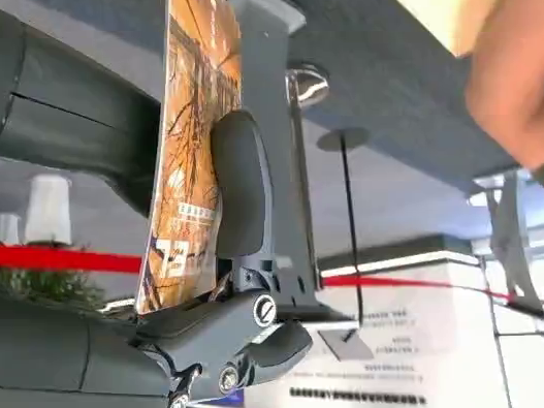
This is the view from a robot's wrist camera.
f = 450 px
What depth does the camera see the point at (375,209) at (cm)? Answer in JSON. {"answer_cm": 413.5}
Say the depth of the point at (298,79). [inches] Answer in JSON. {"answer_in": 75.8}
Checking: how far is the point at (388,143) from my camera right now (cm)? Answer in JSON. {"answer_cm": 274.4}
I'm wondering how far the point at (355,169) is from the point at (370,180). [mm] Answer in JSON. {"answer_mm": 263}
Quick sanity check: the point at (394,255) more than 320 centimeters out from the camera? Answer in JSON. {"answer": true}
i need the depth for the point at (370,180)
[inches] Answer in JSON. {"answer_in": 131.7}
